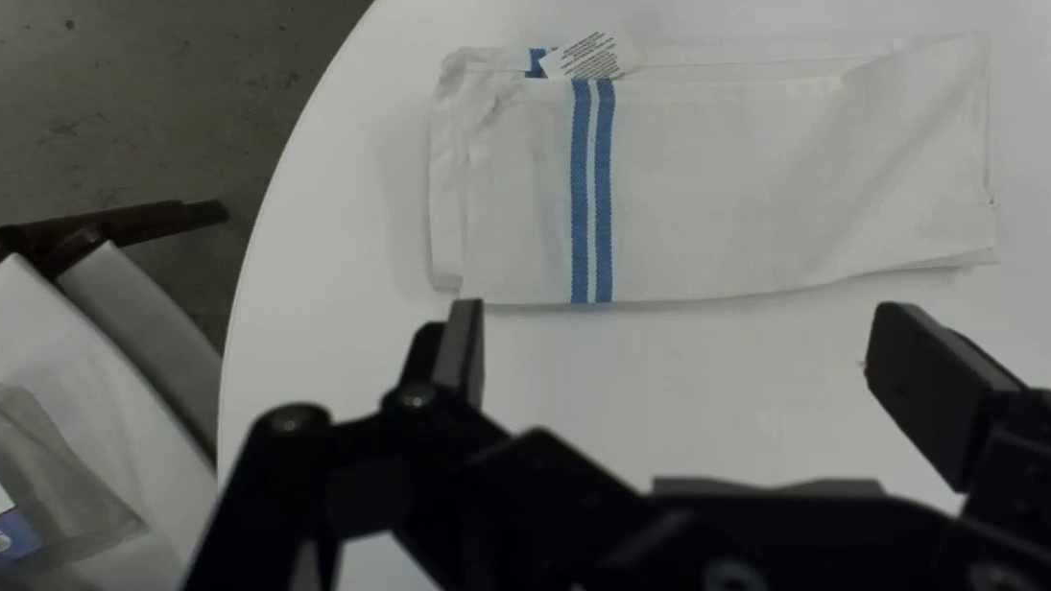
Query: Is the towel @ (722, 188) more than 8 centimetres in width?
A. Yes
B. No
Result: A
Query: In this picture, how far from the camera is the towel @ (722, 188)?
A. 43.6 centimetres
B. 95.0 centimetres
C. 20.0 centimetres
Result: A
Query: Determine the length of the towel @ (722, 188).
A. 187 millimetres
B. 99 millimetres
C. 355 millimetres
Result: C
